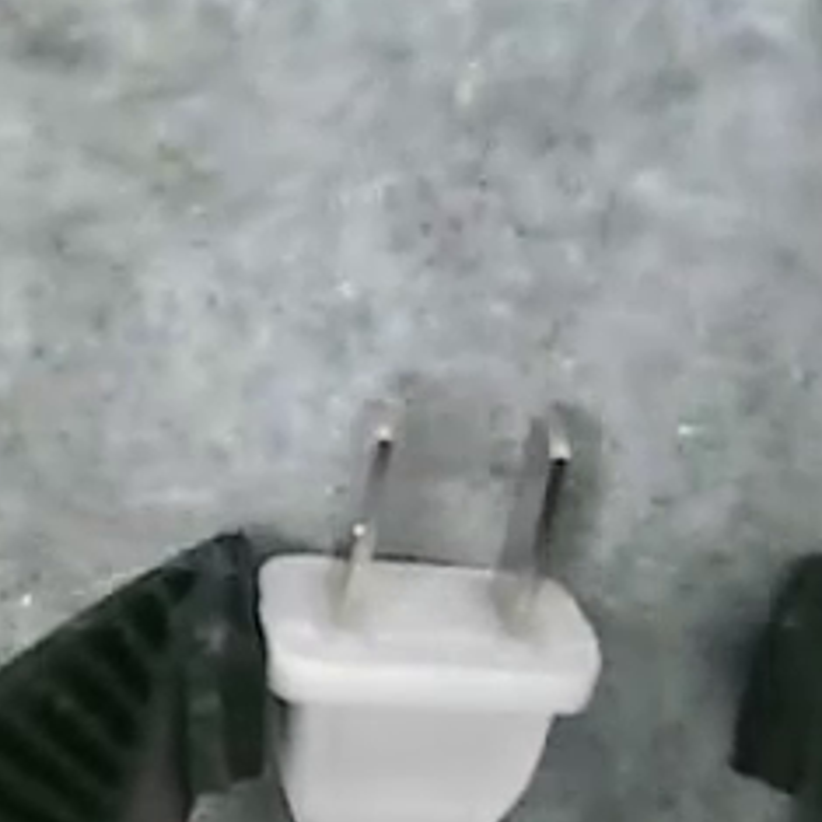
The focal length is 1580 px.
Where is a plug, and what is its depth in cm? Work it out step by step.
Location: (421, 676)
Opposite edges: (282, 745), (550, 723)
Apparent size = sqrt((550 - 282)^2 + (745 - 723)^2) = 269 px
True size: about 2.1 cm
Depth = focal length * true size / apparent size = 1580 * 2.1 / 269 = 12.3 cm
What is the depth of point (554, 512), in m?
0.132
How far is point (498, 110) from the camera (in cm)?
12.7
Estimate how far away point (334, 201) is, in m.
0.128
